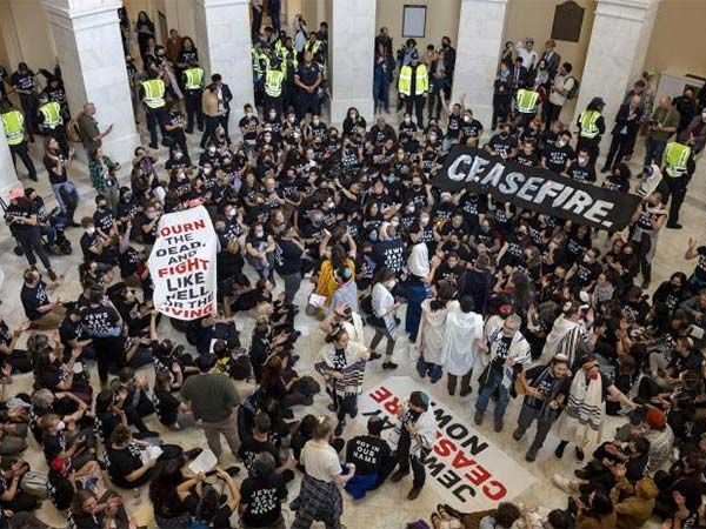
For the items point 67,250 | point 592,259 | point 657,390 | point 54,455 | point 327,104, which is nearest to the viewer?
point 54,455

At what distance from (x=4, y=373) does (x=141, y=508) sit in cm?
221

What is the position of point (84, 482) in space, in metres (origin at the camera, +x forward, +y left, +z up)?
(6.63, 2.41, -1.95)

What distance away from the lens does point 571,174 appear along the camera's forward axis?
12161mm

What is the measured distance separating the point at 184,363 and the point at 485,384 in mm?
3418

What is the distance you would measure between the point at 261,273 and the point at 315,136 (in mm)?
3605

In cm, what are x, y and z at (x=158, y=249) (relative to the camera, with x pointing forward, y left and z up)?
(892, 234, 18)

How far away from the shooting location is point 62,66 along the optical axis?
1377cm

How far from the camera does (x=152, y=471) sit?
7526 mm

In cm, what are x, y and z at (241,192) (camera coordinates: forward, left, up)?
(1200, 180, 117)

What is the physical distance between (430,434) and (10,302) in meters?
6.86

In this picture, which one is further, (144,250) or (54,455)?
(144,250)

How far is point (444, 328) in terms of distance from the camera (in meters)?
8.57

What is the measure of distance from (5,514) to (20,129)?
818 centimetres

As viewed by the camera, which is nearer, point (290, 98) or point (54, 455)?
point (54, 455)

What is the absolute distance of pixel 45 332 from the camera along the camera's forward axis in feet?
32.7

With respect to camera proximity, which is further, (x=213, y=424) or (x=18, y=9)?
(x=18, y=9)

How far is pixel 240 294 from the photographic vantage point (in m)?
10.3

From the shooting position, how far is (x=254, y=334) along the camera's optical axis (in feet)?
27.4

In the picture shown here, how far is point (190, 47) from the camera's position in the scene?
15.6 meters

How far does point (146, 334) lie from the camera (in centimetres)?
927

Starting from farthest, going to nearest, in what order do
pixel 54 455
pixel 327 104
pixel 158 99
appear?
pixel 327 104, pixel 158 99, pixel 54 455

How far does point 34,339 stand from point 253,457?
3.11 m
